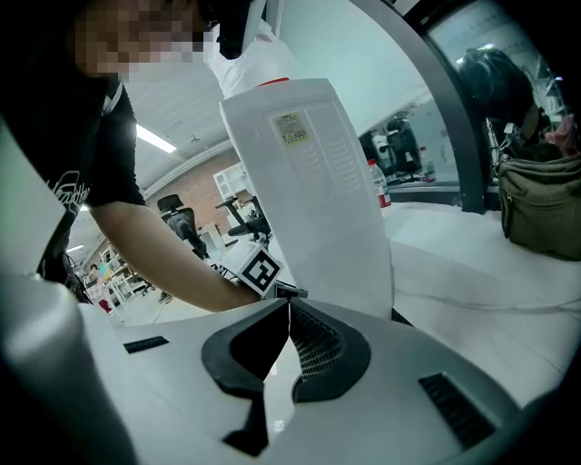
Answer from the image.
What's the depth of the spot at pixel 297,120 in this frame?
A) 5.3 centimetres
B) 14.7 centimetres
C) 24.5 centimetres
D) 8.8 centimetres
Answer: C) 24.5 centimetres
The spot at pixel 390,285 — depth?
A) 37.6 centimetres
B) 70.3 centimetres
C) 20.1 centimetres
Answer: A) 37.6 centimetres
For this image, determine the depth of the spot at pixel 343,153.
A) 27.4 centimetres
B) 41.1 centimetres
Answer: A) 27.4 centimetres
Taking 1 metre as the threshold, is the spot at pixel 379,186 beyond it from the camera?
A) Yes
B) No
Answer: B) No
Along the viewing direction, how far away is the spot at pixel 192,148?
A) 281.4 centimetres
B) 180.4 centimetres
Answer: A) 281.4 centimetres
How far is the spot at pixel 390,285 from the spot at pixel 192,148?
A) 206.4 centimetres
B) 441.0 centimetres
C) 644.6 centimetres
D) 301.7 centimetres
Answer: B) 441.0 centimetres
